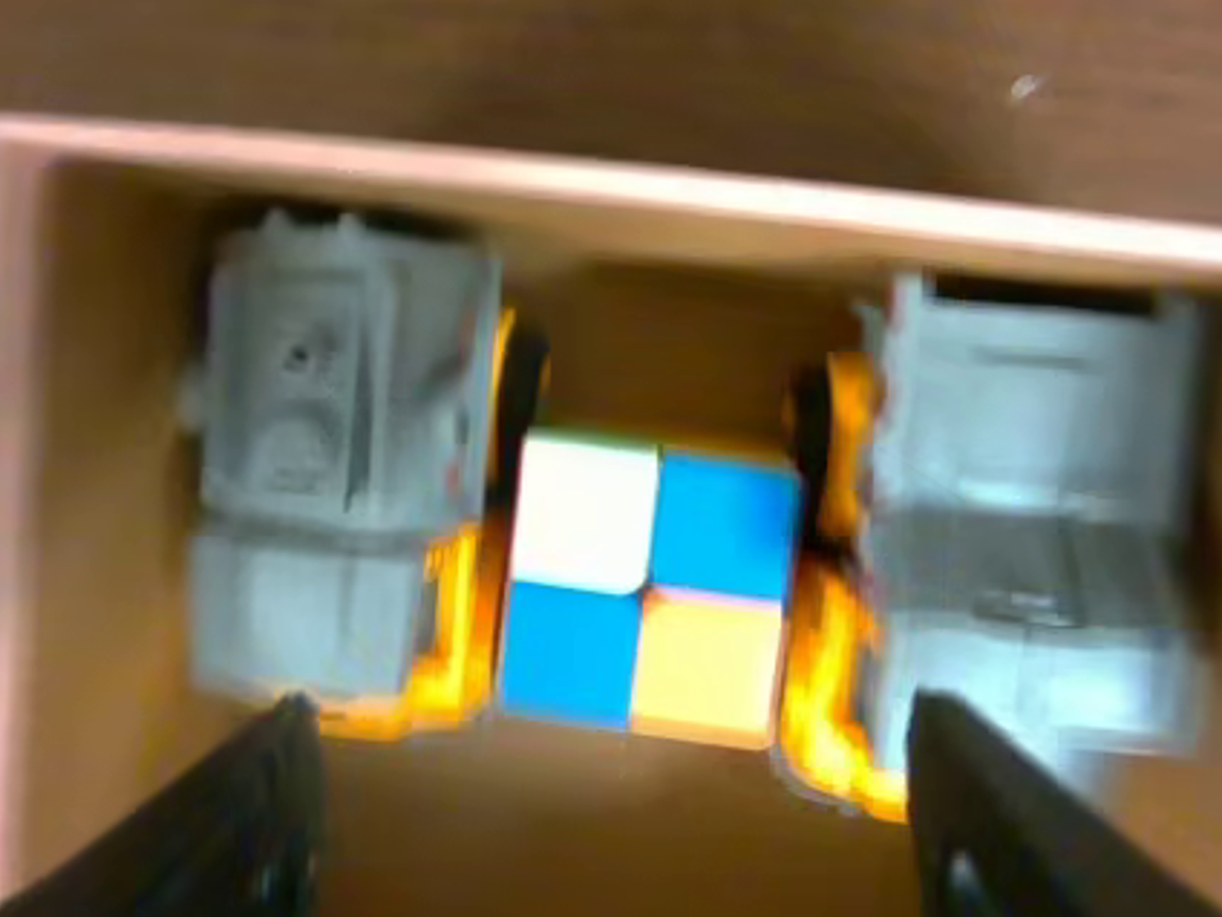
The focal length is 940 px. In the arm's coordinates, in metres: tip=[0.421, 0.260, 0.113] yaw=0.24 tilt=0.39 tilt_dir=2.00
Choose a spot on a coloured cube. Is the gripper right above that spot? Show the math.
Coloured cube: at (652, 583)
Spot straight below the gripper: (621, 583)
Offset right in the picture ≈ 0.006 m
Offset up in the picture ≈ 0.001 m
Picture right, in the arm's axes = (cos(yaw), sin(yaw)) = (cos(0.24), sin(0.24)) = (0.971, 0.238)
Picture up, in the arm's axes = (-sin(yaw), cos(yaw)) = (-0.238, 0.971)
Move = offset right × picture right + offset up × picture up = 0.006 × (0.971, 0.238) + 0.001 × (-0.238, 0.971) = (0.006, 0.002) m
Goal = tip + move = (0.421, 0.260) + (0.006, 0.002) = (0.427, 0.262) m
Distance to move = √(0.006² + 0.002²) = 0.006 m
Lined up (within 0.02 m)? 0.006 < 0.02, so yes
